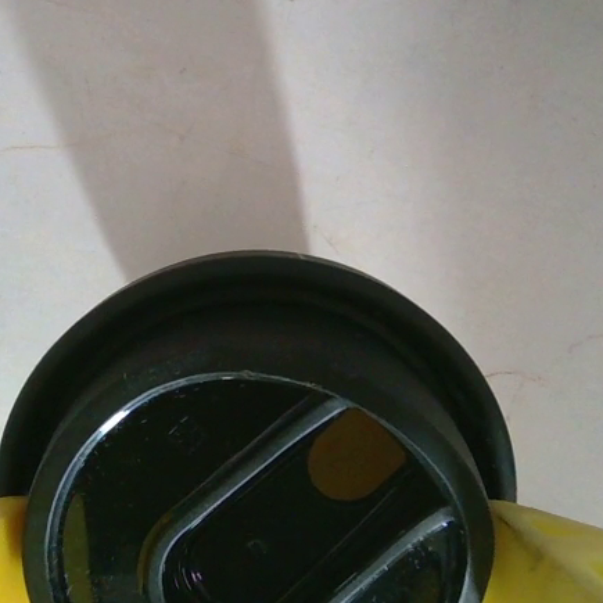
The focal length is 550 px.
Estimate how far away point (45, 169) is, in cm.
18.4
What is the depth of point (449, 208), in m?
0.190
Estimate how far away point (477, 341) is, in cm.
20.0
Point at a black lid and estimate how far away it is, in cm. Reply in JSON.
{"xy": [262, 452], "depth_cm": 7.4}
